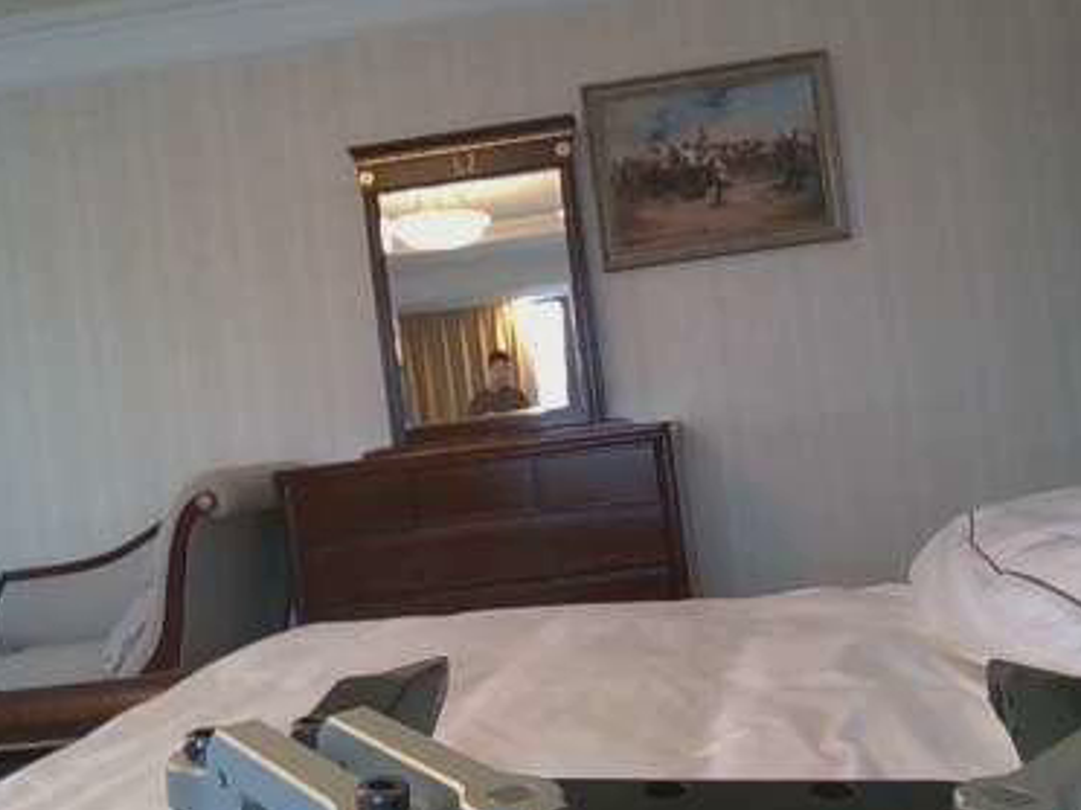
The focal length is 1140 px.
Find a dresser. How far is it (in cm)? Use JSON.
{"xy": [559, 515], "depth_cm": 309.4}
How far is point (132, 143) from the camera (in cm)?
360.2
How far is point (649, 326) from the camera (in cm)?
349.5
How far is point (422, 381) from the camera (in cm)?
353.6
